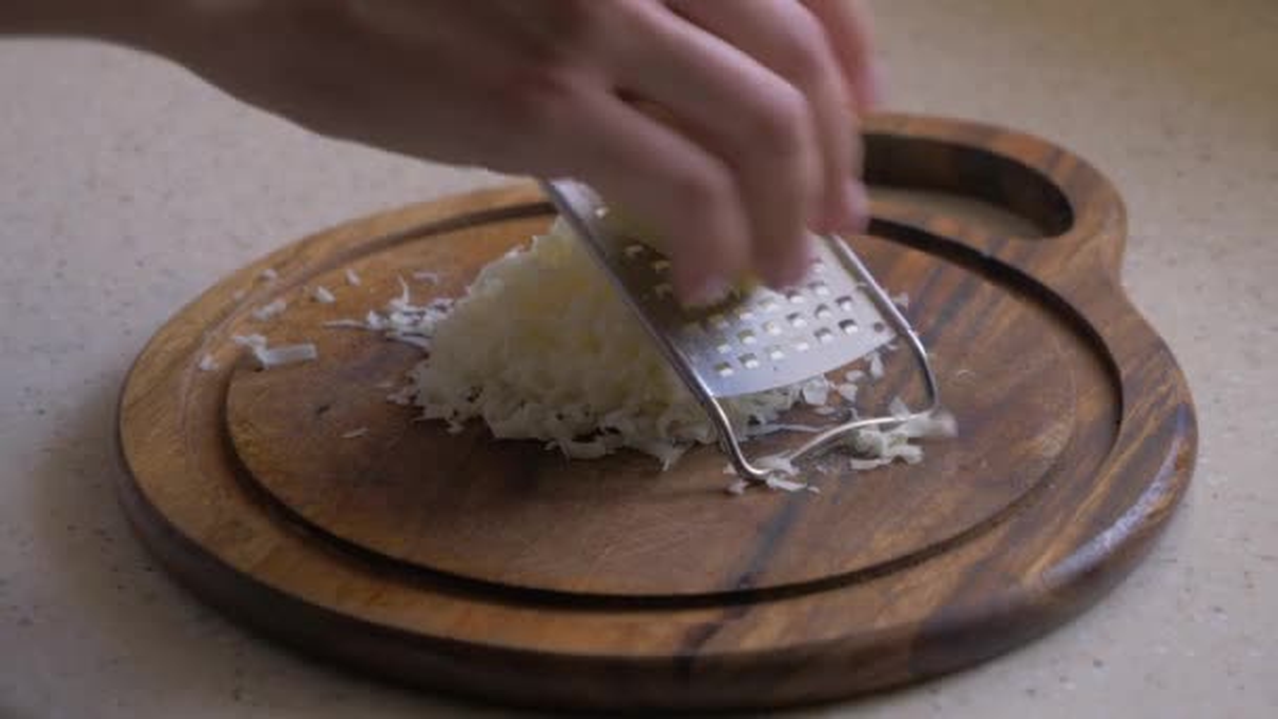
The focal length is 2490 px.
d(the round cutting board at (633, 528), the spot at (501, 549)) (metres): 0.034
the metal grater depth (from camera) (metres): 0.665
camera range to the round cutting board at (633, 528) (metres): 0.622
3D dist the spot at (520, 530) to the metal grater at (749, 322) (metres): 0.090
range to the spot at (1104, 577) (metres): 0.609
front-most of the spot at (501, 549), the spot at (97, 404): spot at (501, 549)
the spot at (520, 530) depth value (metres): 0.623
